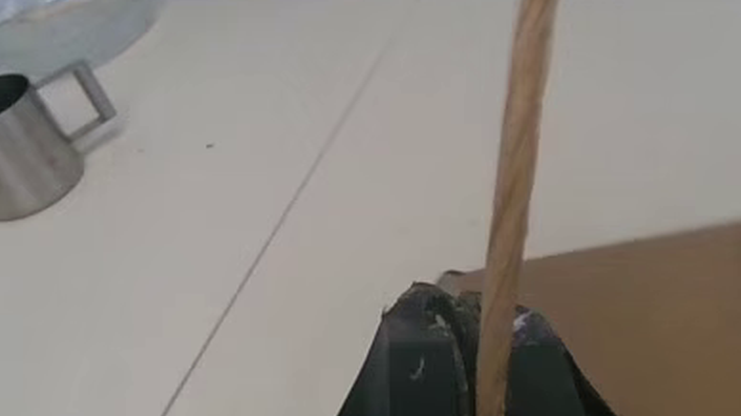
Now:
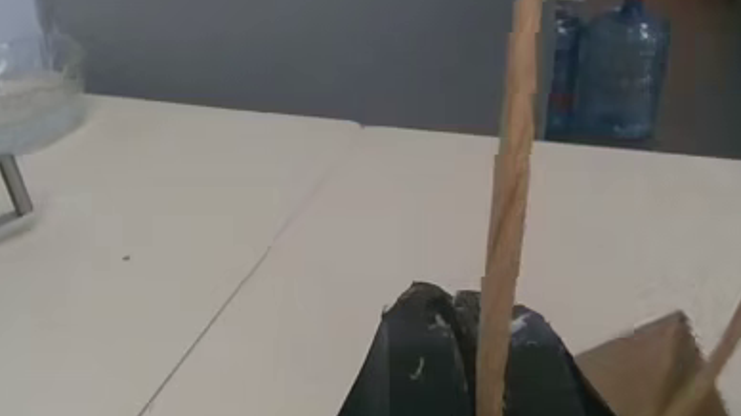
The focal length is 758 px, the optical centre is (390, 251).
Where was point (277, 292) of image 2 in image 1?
[356, 157]
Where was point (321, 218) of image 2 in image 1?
[394, 77]
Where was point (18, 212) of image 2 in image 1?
[102, 118]
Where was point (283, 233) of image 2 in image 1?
[357, 98]
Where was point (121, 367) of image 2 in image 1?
[214, 249]
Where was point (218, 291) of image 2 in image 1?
[299, 164]
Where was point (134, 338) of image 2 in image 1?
[224, 221]
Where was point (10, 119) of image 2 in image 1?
[83, 30]
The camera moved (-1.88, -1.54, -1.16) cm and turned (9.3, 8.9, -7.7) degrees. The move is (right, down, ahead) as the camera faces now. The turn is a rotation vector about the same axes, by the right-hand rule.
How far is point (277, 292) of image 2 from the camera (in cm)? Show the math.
In image 1: (356, 157)
Lens distortion: small
Corrected for the turn = (356, 157) rotated by (-9.3, -8.9, 7.7) degrees = (242, 268)
Disparity in x = 242 - 277 = -35 px
Pixels from centre = 242 - 390 = -148 px
Depth = (focal length · move right - pixels from centre · move ahead) / disparity = (758 · (-1.88) - (-148) · (-1.16)) / (-35) = (-1425.04 - 171.68) / (-35) = -1596.72 / (-35) = 45.6 cm
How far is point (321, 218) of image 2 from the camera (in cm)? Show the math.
In image 1: (394, 77)
Lens distortion: small
Corrected for the turn = (394, 77) rotated by (-9.3, -8.9, 7.7) degrees = (292, 196)
Disparity in x = 292 - 321 = -29 px
Pixels from centre = 292 - 390 = -98 px
Depth = (focal length · move right - pixels from centre · move ahead) / disparity = (758 · (-1.88) - (-98) · (-1.16)) / (-29) = (-1425.04 - 113.68) / (-29) = -1538.72 / (-29) = 53.1 cm
